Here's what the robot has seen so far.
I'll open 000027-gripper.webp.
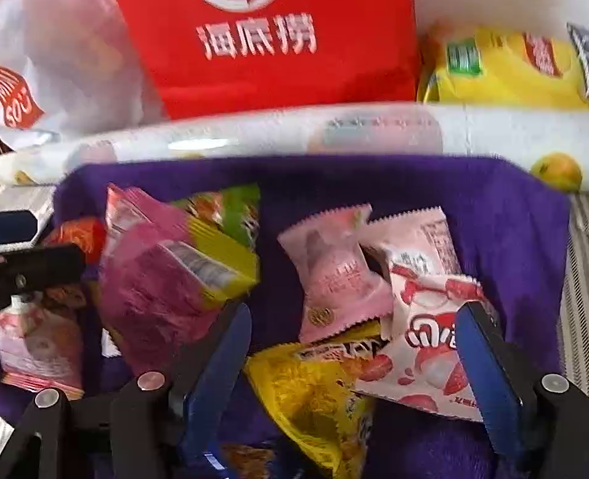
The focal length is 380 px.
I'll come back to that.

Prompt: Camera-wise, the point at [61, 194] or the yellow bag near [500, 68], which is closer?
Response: Pretty sure it's the yellow bag near [500, 68].

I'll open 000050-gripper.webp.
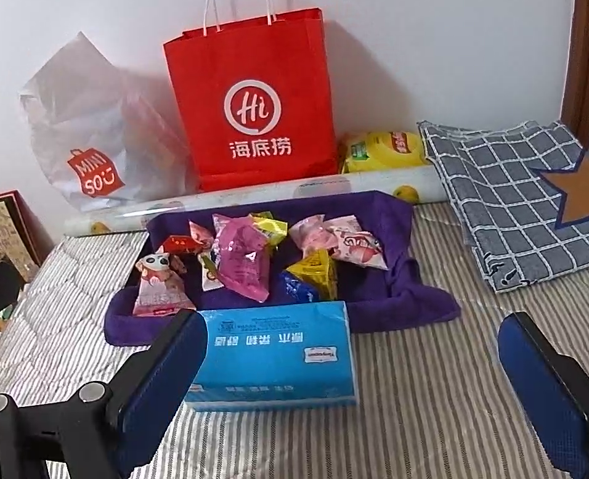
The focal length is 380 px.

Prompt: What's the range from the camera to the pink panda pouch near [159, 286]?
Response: That's 0.415 m.

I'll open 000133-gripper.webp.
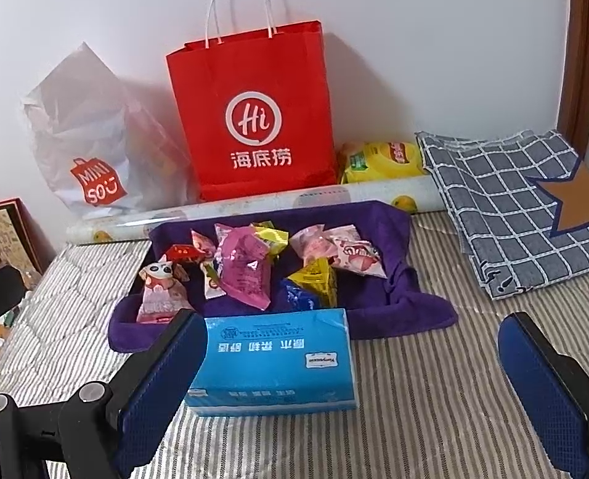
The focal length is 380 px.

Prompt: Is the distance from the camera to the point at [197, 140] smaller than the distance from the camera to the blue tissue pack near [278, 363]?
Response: nope

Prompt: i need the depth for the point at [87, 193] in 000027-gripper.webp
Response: It's 0.284 m away.

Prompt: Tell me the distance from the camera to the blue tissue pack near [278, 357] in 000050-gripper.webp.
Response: Its depth is about 0.303 m.

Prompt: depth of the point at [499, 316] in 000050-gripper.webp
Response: Approximately 0.354 m.

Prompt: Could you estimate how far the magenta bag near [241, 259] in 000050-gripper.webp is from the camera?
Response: That's 0.433 m.

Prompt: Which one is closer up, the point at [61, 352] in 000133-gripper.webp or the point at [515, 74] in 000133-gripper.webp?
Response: The point at [61, 352] in 000133-gripper.webp is in front.

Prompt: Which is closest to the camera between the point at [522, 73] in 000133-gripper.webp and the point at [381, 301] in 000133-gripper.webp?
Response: The point at [381, 301] in 000133-gripper.webp, by the look of it.

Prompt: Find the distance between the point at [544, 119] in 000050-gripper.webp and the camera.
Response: Somewhere near 0.588 m.

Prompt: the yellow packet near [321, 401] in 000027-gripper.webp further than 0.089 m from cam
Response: yep

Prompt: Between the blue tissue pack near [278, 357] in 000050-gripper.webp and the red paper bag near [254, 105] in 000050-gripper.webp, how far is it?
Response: 0.356 m

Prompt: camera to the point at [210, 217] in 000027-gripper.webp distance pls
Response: Close to 0.192 m.

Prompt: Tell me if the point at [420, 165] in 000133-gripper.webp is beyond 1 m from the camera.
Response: nope

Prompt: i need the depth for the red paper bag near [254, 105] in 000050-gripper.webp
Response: The camera is 0.513 m from the red paper bag near [254, 105] in 000050-gripper.webp.

